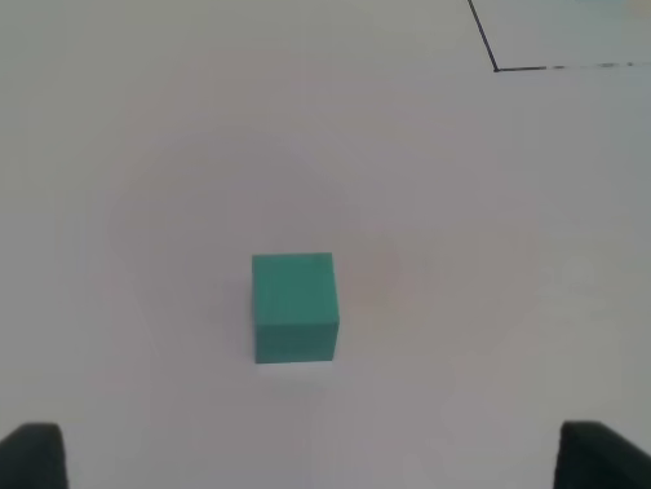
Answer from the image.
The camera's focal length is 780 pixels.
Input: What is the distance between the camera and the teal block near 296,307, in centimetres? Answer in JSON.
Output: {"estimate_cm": 33.0}
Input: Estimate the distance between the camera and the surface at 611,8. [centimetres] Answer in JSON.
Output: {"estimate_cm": 52.4}
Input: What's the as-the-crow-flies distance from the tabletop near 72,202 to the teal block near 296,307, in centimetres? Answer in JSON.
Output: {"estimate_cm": 14.9}
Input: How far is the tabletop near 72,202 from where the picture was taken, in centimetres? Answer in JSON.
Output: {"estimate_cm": 40.6}
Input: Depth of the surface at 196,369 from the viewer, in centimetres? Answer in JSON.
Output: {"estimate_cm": 35.3}
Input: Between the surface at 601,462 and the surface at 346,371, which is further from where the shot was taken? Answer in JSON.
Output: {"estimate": "surface at 346,371"}
